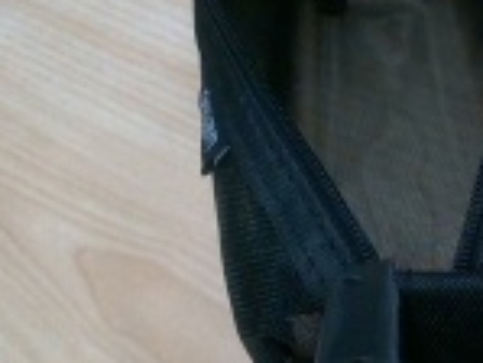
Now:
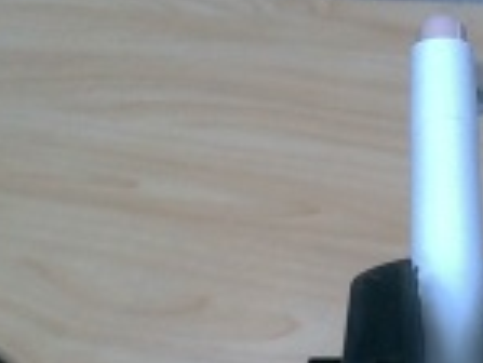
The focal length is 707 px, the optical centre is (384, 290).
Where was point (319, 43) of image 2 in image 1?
out of view
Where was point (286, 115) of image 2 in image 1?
out of view
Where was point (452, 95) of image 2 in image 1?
out of view
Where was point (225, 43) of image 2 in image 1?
out of view
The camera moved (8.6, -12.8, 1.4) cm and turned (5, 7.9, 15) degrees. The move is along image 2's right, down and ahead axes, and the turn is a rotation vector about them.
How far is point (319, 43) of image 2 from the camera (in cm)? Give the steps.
Same point in image 1: out of view, so can't triangulate
Estimated depth ≈ 41.4 cm
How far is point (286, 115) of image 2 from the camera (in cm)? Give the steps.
Same point in image 1: out of view, so can't triangulate
Estimated depth ≈ 37.1 cm
